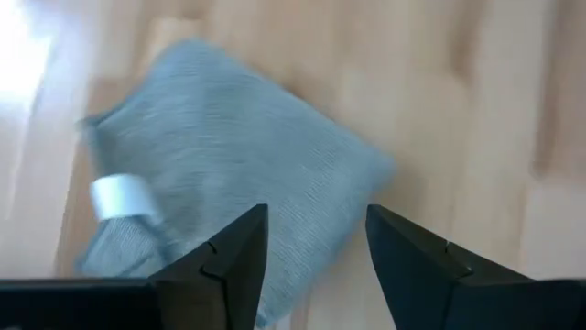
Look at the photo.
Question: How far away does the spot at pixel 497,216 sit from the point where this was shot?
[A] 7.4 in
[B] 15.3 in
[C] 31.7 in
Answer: A

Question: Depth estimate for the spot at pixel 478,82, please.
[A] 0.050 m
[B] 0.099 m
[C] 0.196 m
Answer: C

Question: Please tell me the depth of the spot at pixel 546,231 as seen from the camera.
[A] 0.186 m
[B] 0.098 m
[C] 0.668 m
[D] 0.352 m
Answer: A

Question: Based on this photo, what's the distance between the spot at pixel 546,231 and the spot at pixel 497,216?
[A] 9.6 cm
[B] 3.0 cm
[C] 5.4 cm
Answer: B

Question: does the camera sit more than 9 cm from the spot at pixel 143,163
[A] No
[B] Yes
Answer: B

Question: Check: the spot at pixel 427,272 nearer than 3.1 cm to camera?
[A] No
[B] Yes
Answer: A

